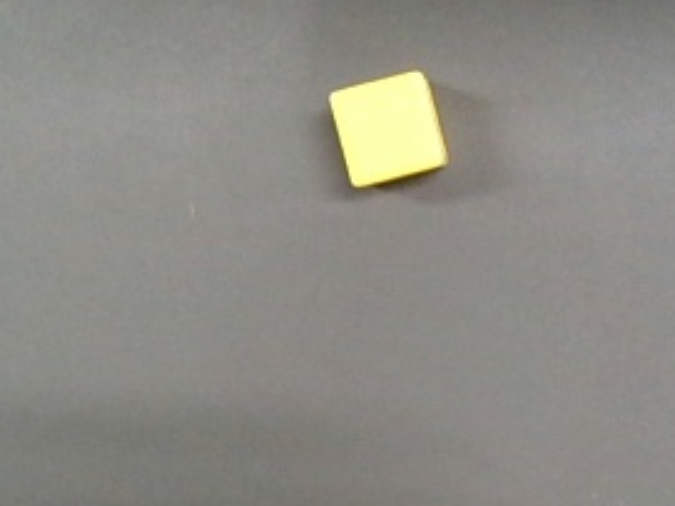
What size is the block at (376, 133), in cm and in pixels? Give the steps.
Physical size ≈ 5.6 cm
Endpoints: (338, 143), (442, 117)
Size in pixels = √((442 − 338)² + (143 − 117)²) = 107 px
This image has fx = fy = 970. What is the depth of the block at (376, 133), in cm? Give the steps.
Distance = focal length × physical size / size in pixels = 970 × 5.6 / 107 = 50.8 cm
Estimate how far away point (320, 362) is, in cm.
57.6
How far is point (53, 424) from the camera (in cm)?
59.3
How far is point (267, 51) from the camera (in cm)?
54.6
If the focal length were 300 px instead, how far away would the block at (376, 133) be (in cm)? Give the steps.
Distance = focal length × physical size / size in pixels = 300 × 5.6 / 107 = 15.7 cm
